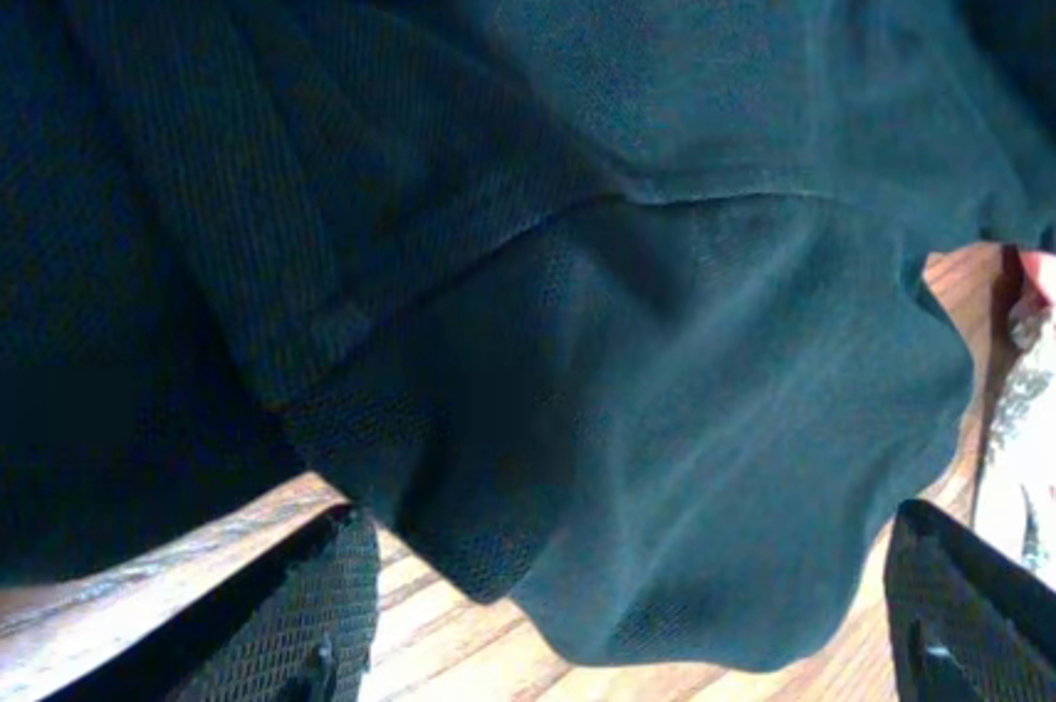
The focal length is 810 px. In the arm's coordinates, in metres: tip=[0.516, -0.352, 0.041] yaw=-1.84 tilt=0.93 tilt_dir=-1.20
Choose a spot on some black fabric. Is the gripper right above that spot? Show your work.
Black fabric: at (438, 132)
Going straight down, the gripper lands at: (507, 512)
Error right in the picture ≈ -0.009 m
Error up in the picture ≈ 0.051 m
Picture right, in the arm's axes = (cos(yaw), sin(yaw)) = (cos(-1.84), sin(-1.84)) = (-0.266, -0.964)
Picture up, in the arm's axes = (-sin(yaw), cos(yaw)) = (0.964, -0.266)
Move = error right × picture right + error up × picture up = -0.009 × (-0.266, -0.964) + 0.051 × (0.964, -0.266) = (0.052, -0.005) m
Target = tip + move = (0.516, -0.352) + (0.052, -0.005) = (0.568, -0.357) m
Length of the move = √(0.052² + (-0.005)²) = 0.052 m
Lined up (within 0.02 m)? 0.052 ≥ 0.02, so no
